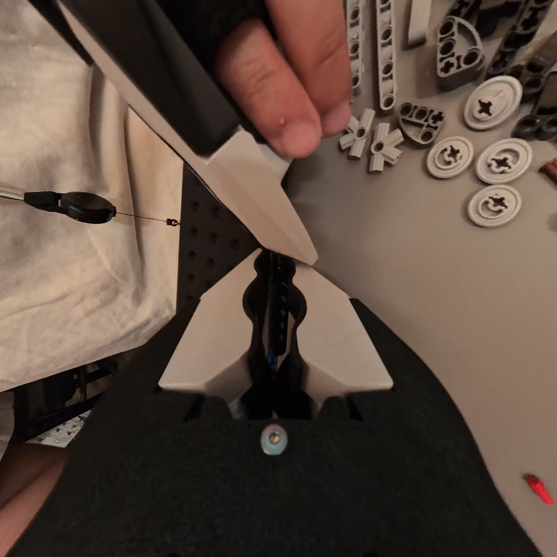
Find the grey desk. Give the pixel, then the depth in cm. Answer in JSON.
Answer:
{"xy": [407, 301], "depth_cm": 14.1}

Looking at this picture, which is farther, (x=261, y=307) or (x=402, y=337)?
(x=402, y=337)

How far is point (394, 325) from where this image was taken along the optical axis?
0.147 meters

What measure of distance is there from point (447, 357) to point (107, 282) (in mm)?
287

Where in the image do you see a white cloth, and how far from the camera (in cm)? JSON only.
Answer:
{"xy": [75, 271], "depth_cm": 21.6}

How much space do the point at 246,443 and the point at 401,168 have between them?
14.8 cm

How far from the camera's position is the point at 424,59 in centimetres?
11.9

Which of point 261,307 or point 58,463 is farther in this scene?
point 58,463

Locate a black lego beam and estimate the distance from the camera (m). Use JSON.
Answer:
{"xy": [278, 304], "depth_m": 0.140}

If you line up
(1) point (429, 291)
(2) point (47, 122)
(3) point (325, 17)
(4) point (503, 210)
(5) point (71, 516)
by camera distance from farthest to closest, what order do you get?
(2) point (47, 122) > (1) point (429, 291) > (4) point (503, 210) > (3) point (325, 17) > (5) point (71, 516)

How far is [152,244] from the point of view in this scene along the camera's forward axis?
0.255 meters

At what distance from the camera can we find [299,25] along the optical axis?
63mm

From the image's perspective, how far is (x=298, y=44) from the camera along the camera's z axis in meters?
0.066

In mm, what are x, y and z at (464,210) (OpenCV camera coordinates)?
(95, -35, 120)

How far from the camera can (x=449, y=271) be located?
0.127 meters

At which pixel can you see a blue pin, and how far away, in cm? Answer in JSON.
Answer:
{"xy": [272, 359], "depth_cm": 14.8}

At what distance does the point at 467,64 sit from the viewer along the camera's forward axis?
105mm

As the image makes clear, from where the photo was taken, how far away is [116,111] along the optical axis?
21.6cm

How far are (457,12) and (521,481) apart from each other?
234 millimetres

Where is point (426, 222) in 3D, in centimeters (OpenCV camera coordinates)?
(8.2, -3.1, 13.0)
